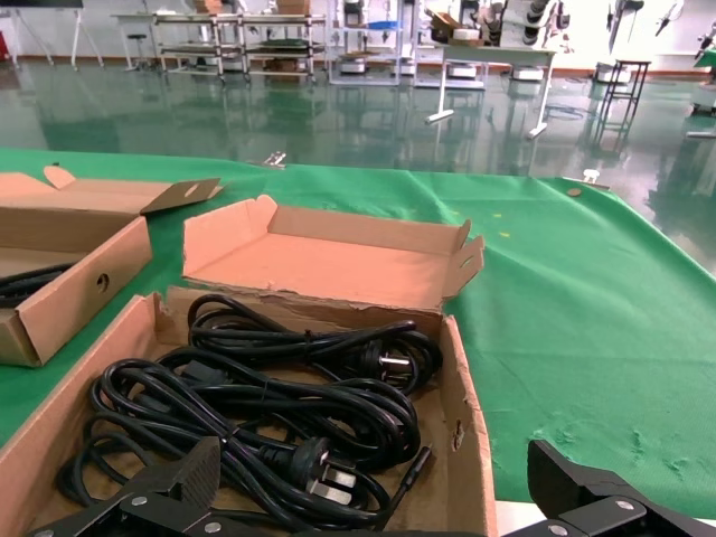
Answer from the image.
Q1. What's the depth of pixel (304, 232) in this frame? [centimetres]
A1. The camera is 53.0 cm from pixel (304, 232).

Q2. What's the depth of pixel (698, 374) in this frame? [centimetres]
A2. The camera is 34.2 cm from pixel (698, 374).

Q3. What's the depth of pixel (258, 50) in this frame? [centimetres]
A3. The camera is 473.2 cm from pixel (258, 50).

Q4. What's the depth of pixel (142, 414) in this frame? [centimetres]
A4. The camera is 26.3 cm from pixel (142, 414).

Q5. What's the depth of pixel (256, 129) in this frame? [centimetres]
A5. The camera is 342.6 cm from pixel (256, 129).

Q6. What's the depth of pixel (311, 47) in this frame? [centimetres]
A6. The camera is 465.3 cm from pixel (311, 47).

